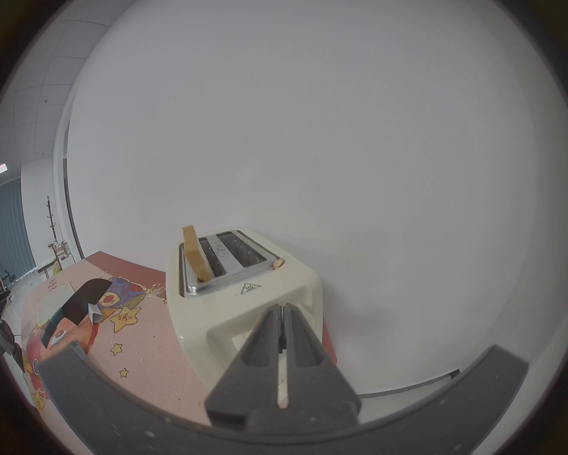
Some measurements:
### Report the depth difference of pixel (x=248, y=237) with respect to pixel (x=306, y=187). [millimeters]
-37

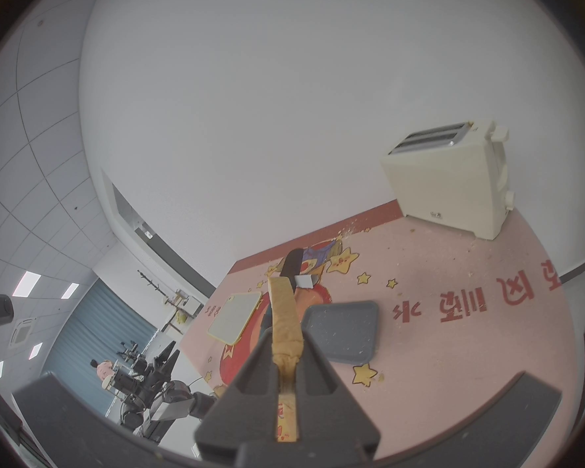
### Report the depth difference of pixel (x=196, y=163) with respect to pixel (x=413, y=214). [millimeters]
300

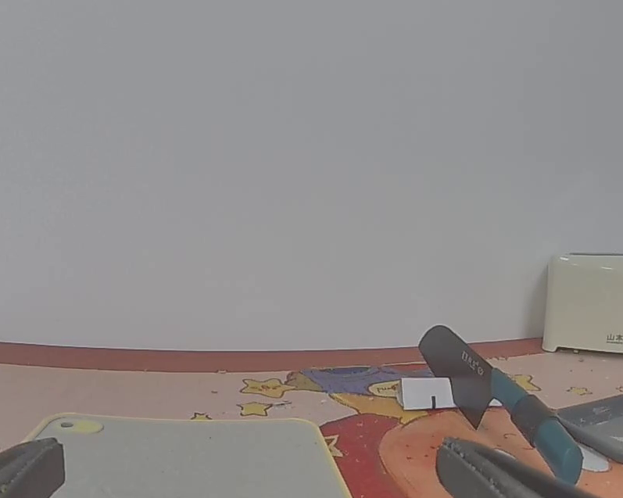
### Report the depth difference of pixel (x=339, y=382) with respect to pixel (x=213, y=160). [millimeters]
-106

